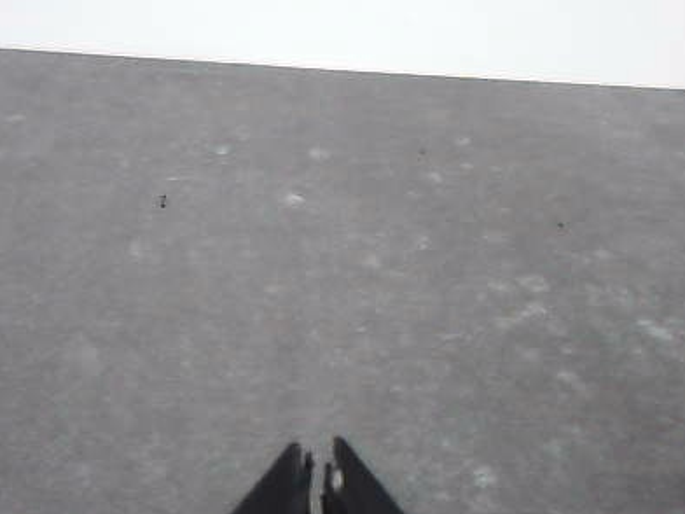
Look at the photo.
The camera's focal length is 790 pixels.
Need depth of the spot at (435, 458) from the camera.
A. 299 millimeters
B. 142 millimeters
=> A
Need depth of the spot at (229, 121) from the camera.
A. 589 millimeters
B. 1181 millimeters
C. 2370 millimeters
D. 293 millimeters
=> A
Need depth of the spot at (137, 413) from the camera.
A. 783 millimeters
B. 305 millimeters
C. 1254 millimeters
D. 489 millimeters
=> B
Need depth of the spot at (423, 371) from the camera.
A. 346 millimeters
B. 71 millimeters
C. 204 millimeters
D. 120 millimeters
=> A
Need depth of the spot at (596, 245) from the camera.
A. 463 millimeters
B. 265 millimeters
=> A
